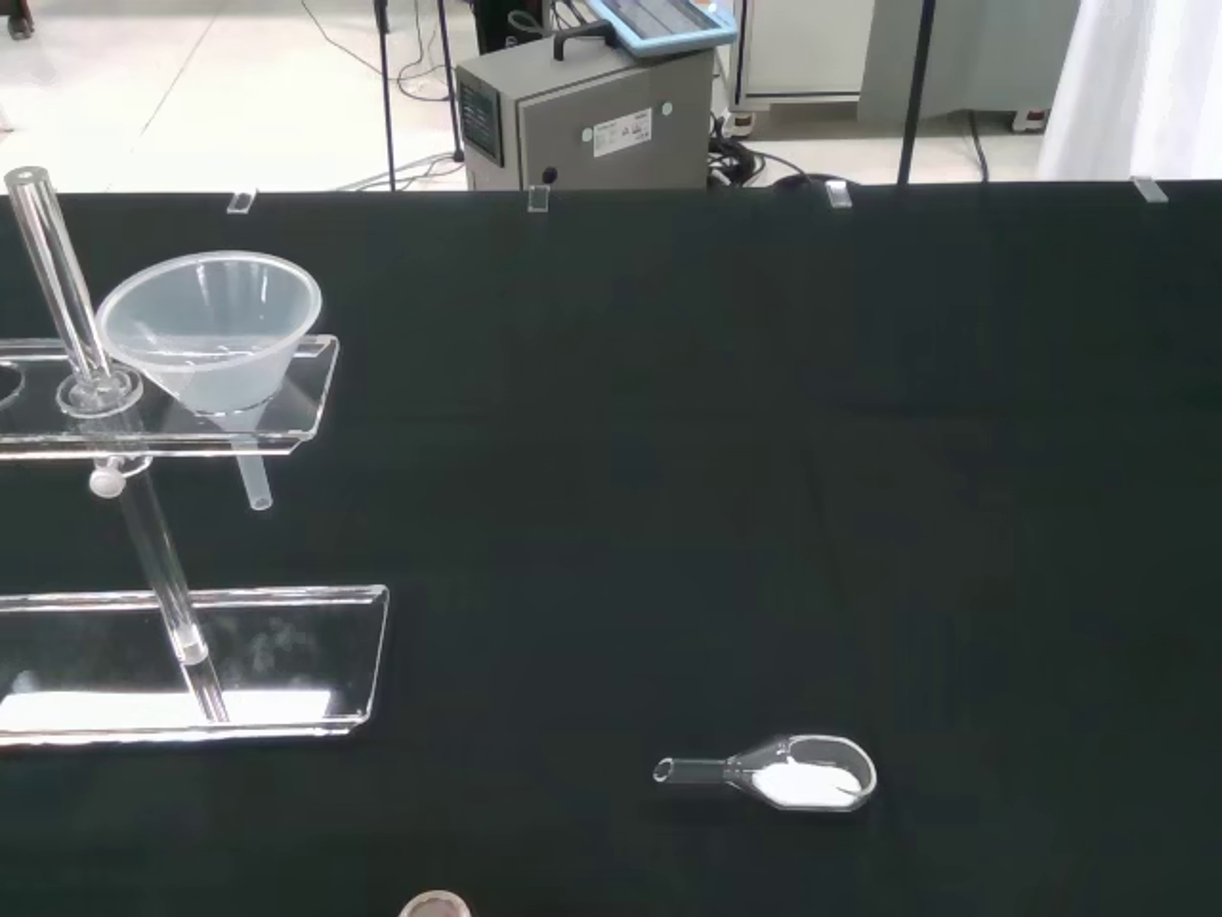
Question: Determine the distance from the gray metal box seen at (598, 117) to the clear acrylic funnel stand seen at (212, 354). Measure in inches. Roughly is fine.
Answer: approx. 55 inches

